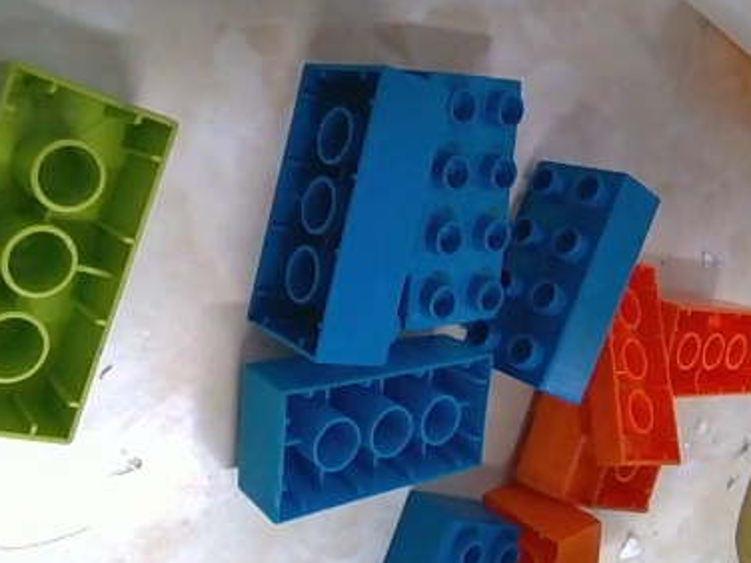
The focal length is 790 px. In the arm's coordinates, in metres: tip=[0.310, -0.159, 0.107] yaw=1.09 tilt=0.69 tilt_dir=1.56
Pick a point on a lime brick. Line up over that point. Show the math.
Lime brick: pixel (28, 248)
Going straight down, the gripper lands at: (91, 312)
Offset right in the picture ≈ -0.016 m
Offset up in the picture ≈ 0.019 m
Picture right, in the arm's axes = (cos(yaw), sin(yaw)) = (cos(1.09), sin(1.09)) = (0.462, 0.887)
Picture up, in the arm's axes = (-sin(yaw), cos(yaw)) = (-0.887, 0.462)
Move = offset right × picture right + offset up × picture up = -0.016 × (0.462, 0.887) + 0.019 × (-0.887, 0.462) = (-0.024, -0.005) m
Target = tip + move = (0.310, -0.159) + (-0.024, -0.005) = (0.286, -0.164) m
Distance to move = √((-0.024)² + (-0.005)²) = 0.025 m
Lined up before moving (within 0.02 m)? 0.025 ≥ 0.02, so no
